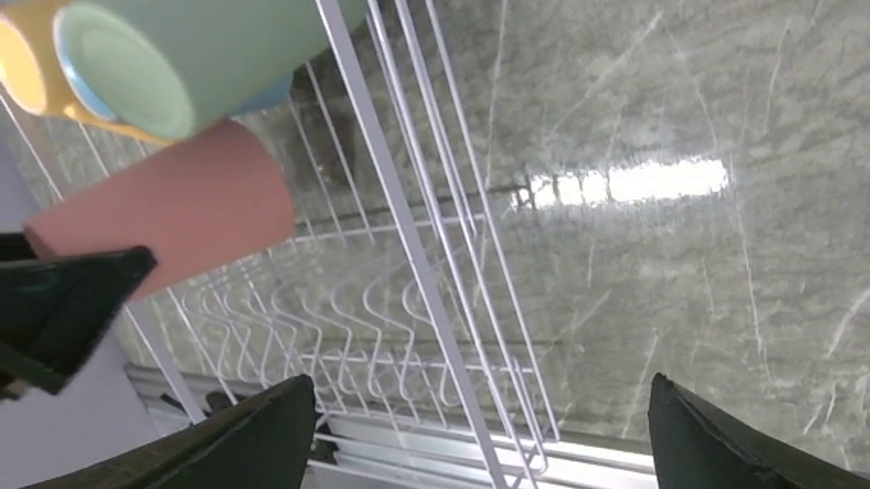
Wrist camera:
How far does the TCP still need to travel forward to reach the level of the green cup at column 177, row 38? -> Still 14.9 centimeters.
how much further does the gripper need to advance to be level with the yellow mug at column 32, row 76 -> Approx. 24.9 centimeters.
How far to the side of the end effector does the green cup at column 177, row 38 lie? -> It comes to 12.1 centimeters to the left.
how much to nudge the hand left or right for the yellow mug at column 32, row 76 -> Probably 27.1 centimeters to the left.
